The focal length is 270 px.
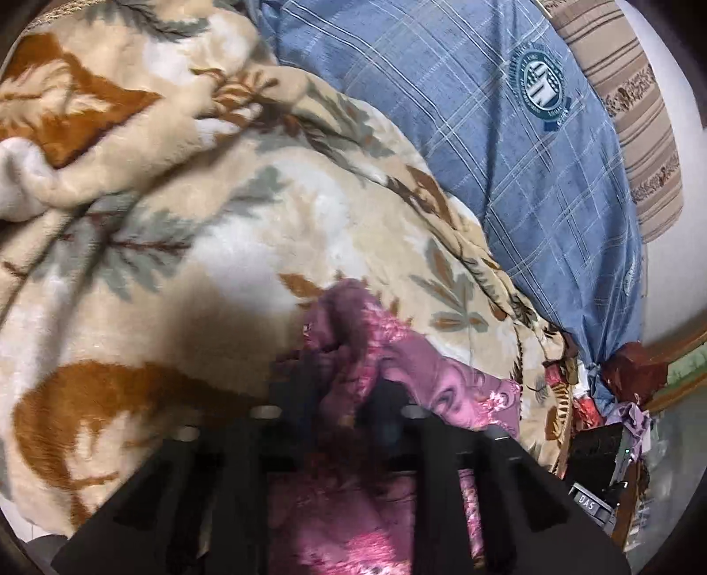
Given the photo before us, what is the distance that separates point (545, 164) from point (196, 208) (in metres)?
0.523

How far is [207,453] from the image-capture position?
0.206 feet

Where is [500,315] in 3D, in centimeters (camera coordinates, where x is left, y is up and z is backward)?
(-26.4, -4.1, -39.9)

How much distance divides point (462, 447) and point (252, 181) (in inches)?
6.62

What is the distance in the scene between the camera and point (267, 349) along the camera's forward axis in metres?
0.142

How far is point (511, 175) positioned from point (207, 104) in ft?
1.484

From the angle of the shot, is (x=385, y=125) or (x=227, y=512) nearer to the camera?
(x=227, y=512)

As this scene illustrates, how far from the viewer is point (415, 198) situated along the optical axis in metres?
0.298

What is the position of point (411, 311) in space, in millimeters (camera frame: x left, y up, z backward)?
(-62, -18, -240)

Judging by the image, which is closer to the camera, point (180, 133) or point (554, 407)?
point (180, 133)

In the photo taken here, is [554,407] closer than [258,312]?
No

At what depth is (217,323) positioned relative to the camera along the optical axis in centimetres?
12.8

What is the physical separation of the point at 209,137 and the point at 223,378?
142mm

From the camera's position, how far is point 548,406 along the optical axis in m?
0.402

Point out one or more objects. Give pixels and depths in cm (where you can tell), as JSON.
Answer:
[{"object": "striped pillow", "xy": [632, 111]}, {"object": "dark box", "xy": [597, 447]}, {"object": "blue checked pillow", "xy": [508, 133], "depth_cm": 32.6}, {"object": "beige leaf-print blanket", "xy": [248, 239], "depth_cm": 14.1}, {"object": "small purple garment", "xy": [416, 376]}]

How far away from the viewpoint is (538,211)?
400mm

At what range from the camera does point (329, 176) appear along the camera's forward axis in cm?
17.5

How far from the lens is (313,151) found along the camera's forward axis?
0.586 ft
